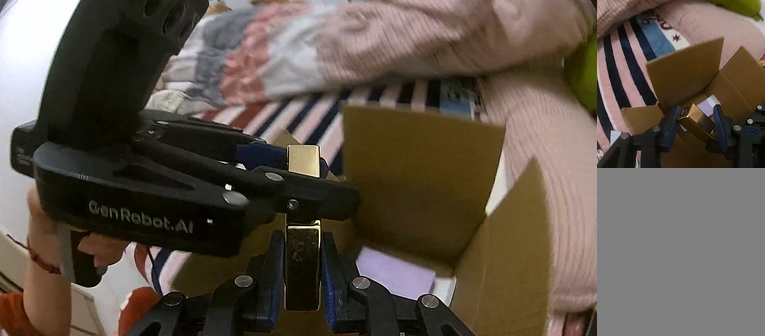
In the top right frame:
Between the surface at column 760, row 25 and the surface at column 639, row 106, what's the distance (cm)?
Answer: 58.9 cm
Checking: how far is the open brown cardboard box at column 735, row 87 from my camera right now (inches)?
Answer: 7.5 in
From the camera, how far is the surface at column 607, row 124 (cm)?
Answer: 21.6 cm
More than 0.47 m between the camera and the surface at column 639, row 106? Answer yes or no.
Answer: No
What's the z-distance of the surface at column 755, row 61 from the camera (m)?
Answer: 0.139 m
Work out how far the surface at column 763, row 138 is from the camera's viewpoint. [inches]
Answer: 2.3 in
